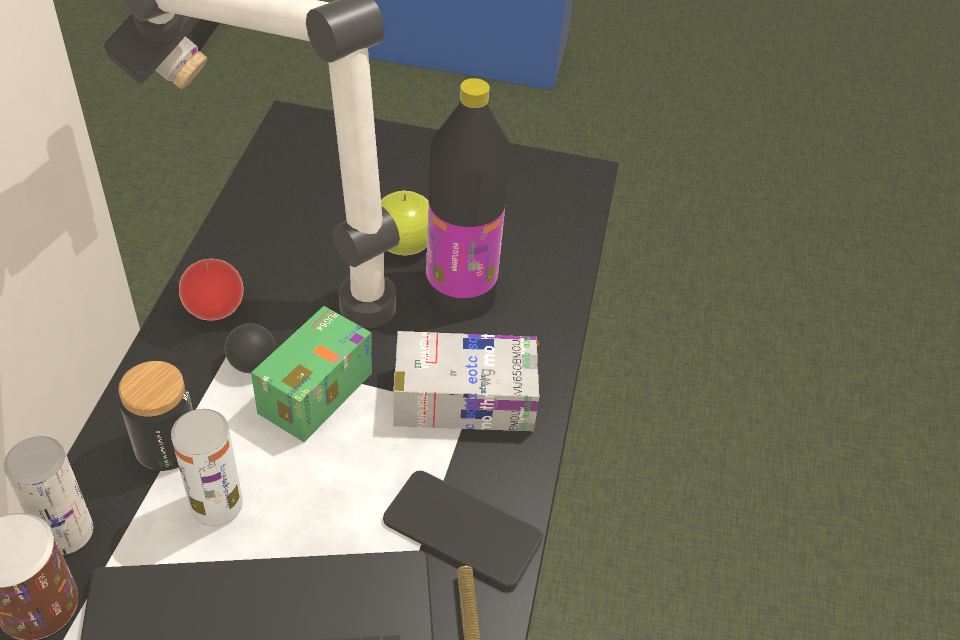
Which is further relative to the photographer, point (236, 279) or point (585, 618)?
point (585, 618)

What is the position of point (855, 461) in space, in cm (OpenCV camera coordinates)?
(78.1, 29.4, 219.2)

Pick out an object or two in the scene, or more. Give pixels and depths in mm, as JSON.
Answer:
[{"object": "can", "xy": [33, 579], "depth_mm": 917}]

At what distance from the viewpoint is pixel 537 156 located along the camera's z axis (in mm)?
1512

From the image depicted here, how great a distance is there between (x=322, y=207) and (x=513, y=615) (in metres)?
0.63

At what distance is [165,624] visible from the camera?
988mm

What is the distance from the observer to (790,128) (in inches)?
116.41

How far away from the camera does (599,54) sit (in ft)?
10.32

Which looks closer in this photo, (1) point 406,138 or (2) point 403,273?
(2) point 403,273

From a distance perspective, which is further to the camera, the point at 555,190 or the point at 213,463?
the point at 555,190

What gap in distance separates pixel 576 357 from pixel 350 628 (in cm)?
43.3

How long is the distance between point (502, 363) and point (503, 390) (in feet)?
0.12

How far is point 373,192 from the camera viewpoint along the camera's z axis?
1.14 meters

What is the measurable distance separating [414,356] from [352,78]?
0.31 m

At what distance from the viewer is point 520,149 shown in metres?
1.52

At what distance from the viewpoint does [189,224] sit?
8.354 ft

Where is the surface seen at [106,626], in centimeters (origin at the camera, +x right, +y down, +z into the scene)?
(-34.8, 28.6, 98.3)

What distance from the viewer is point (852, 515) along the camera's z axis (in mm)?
2102
